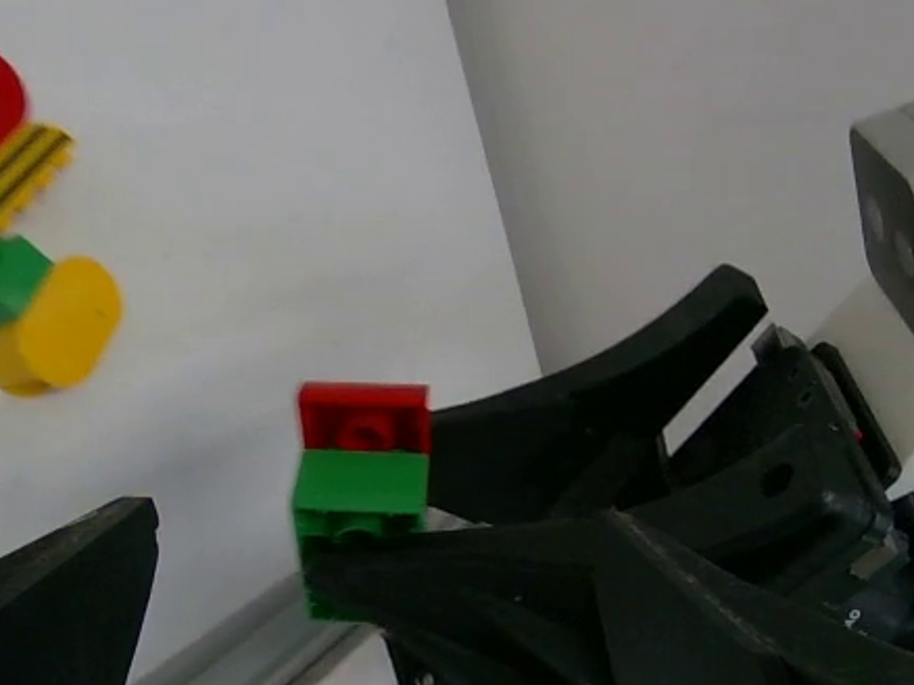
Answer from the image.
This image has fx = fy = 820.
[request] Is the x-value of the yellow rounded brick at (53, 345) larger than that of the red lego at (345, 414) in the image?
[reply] no
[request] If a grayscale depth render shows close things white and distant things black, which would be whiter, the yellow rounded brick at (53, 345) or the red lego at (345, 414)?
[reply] the red lego
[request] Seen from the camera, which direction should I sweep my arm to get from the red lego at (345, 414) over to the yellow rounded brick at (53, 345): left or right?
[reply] left
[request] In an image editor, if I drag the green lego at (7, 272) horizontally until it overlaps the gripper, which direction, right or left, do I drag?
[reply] right
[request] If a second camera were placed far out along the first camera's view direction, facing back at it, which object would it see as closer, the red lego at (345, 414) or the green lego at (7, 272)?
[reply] the green lego
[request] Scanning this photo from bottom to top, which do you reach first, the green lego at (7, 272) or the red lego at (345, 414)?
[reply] the red lego
